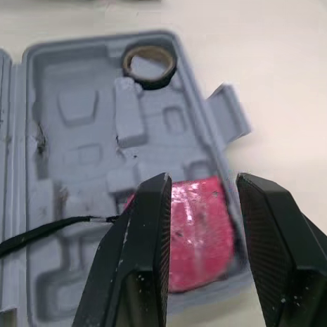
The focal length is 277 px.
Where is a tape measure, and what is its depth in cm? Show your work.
Pixel: (197, 228)
Edges: (201, 286), (203, 179)
Size in pixels = √((203 − 201)² + (286 − 179)²) = 107 px
Actual size ≈ 5.8 cm
Distance from the camera = focal length × actual size ÷ size in pixels = 277 × 5.8 ÷ 107 = 15.0 cm
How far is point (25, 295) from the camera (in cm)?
13.0
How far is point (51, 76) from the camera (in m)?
0.215
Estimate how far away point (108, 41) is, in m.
0.216
